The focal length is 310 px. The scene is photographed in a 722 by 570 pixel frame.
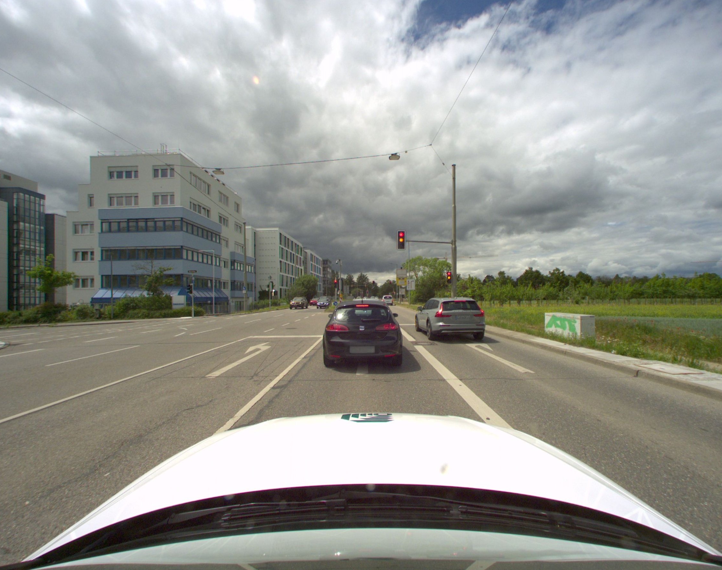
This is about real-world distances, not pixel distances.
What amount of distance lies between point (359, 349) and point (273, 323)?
44.9 ft

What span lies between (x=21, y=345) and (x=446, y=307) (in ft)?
56.0

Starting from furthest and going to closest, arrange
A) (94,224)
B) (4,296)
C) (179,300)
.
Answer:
(4,296) → (94,224) → (179,300)

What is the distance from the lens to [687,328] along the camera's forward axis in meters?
14.5

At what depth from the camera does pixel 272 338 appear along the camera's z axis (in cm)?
1189

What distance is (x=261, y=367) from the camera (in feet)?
22.6

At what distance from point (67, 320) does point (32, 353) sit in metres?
28.1

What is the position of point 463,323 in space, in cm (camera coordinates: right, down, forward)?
(327, 122, 993)

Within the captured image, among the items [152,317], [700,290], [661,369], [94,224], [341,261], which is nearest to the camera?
[661,369]

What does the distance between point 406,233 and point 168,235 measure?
34069 mm

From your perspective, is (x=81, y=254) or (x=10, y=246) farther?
(x=10, y=246)

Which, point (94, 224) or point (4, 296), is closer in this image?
point (94, 224)

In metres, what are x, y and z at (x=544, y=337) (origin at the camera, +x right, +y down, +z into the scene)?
(5.94, 1.68, 10.01)

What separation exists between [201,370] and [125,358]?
3501 millimetres

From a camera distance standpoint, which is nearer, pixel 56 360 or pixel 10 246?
pixel 56 360

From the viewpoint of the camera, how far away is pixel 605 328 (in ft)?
55.7

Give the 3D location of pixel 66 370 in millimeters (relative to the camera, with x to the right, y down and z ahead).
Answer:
(-6788, 1943, 7141)

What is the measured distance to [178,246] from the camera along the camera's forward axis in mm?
40894

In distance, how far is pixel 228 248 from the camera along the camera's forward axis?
55417 millimetres

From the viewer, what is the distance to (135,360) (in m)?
8.07

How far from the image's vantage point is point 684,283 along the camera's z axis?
186 ft

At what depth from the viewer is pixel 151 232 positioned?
4099 cm

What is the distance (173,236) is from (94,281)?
1284 centimetres
